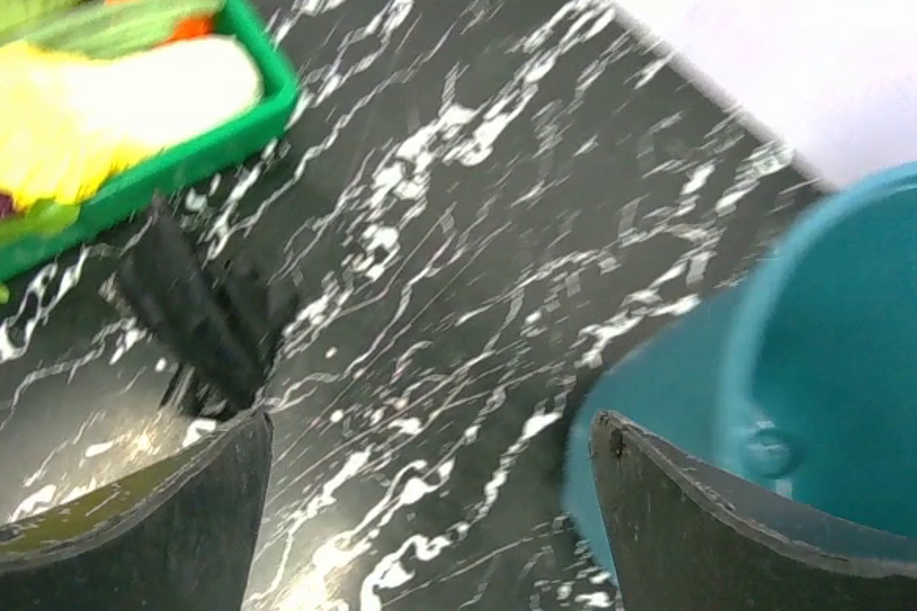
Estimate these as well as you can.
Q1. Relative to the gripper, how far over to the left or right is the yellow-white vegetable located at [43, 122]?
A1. Left: 24.7 cm.

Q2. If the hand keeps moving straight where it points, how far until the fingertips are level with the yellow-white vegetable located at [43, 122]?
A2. About 27.4 cm.

